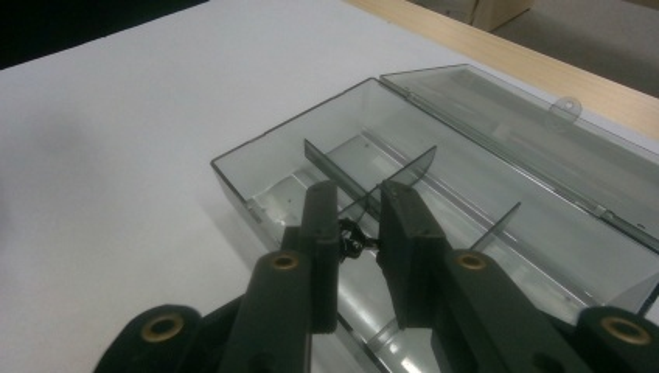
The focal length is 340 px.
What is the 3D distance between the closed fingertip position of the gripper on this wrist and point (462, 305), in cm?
5.6

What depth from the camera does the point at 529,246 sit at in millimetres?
191

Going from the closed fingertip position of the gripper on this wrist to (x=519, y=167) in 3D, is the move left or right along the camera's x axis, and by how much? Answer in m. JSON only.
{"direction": "right", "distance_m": 0.091}

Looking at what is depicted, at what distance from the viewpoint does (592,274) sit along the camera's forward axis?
17.5 centimetres

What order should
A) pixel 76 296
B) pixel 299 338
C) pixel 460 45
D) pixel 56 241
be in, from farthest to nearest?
pixel 460 45
pixel 56 241
pixel 76 296
pixel 299 338

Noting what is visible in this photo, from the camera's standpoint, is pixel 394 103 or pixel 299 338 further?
pixel 394 103

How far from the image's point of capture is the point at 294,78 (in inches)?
12.27

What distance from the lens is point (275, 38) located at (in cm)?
35.7

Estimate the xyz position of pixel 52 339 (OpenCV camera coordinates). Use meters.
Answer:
(-0.143, 0.079, 0.174)

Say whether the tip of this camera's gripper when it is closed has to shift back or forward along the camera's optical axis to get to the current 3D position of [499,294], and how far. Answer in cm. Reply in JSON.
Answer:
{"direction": "back", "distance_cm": 5.2}

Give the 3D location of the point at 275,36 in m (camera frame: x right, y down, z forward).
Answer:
(-0.057, -0.160, 0.360)

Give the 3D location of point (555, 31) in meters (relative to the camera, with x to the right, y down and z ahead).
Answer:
(1.094, -0.745, 1.617)

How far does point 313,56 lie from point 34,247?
0.27 m

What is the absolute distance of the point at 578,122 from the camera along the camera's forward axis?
25.6 centimetres

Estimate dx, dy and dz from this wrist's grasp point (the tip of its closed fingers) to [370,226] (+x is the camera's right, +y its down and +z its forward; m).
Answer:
(0.016, 0.017, 0.088)

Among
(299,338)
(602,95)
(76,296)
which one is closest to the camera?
(299,338)

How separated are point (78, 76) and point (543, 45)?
1.82m

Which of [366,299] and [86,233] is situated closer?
[366,299]

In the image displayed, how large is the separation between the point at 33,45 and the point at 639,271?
56.4cm

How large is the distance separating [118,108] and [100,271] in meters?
0.16

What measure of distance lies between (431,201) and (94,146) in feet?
0.85

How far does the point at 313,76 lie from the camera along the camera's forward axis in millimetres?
312

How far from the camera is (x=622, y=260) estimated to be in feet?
0.51

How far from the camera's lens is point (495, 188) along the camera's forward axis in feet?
0.65

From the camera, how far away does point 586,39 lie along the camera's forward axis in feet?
5.14

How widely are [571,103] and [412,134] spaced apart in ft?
0.46

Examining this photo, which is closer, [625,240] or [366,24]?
[625,240]
